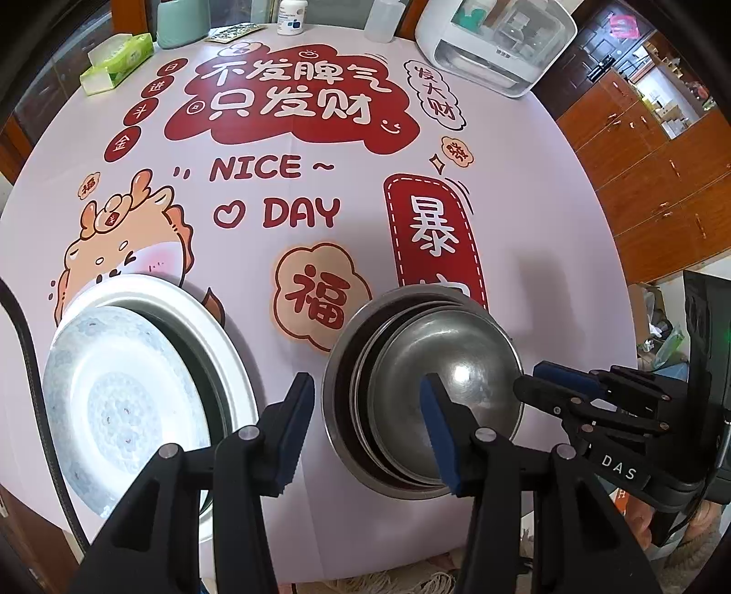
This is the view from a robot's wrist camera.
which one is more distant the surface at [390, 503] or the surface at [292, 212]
the surface at [292, 212]
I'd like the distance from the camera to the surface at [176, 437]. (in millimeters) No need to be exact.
157mm
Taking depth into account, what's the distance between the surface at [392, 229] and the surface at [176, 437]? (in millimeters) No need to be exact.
258mm
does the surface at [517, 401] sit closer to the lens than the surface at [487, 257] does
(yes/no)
yes
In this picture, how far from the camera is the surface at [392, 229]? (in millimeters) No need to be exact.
259mm
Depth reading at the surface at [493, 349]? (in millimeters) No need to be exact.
172mm
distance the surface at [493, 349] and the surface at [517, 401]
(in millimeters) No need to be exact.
43mm
